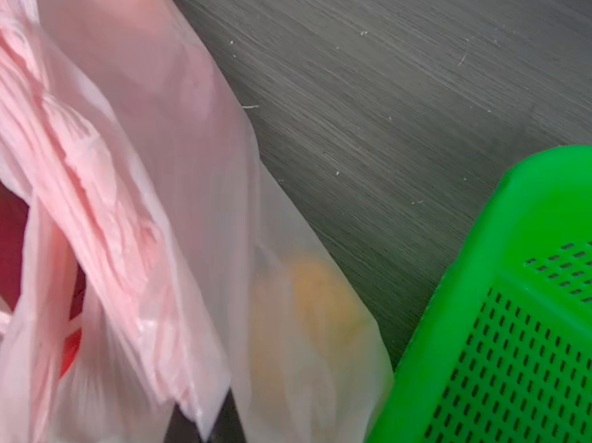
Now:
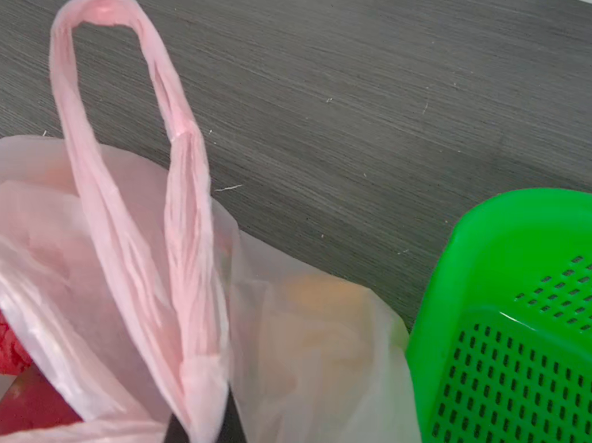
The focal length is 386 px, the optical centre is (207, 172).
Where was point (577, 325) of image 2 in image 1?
[580, 297]
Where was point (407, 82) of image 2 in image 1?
[447, 31]
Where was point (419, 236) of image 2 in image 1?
[435, 189]
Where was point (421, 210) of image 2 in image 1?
[441, 163]
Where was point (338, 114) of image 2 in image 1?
[370, 50]
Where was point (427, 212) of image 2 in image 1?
[447, 166]
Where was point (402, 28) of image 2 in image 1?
out of view
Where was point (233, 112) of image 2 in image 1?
[258, 26]
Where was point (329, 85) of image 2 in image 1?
[365, 17]
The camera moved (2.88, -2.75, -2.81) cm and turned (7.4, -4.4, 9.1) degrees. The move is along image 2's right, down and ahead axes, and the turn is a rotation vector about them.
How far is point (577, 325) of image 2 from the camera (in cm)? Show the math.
In image 1: (580, 297)
Lens distortion: small, but non-square pixels can throw off triangulation
Estimated depth ≈ 23.7 cm
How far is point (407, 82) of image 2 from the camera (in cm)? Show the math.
In image 1: (447, 31)
Lens distortion: small, but non-square pixels can throw off triangulation
Estimated depth ≈ 35.8 cm
